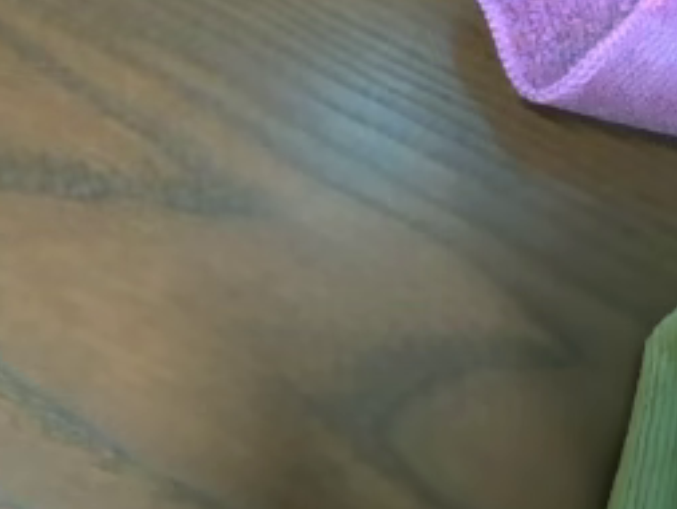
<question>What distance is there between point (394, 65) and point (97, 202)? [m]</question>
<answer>0.084 metres</answer>
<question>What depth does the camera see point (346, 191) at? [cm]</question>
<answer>21.3 centimetres</answer>
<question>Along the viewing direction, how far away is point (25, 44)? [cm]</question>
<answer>20.9 centimetres</answer>
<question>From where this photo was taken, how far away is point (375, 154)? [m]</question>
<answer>0.218 metres</answer>
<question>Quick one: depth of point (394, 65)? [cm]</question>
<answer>22.8 centimetres</answer>
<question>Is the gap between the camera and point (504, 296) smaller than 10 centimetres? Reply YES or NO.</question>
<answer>NO</answer>
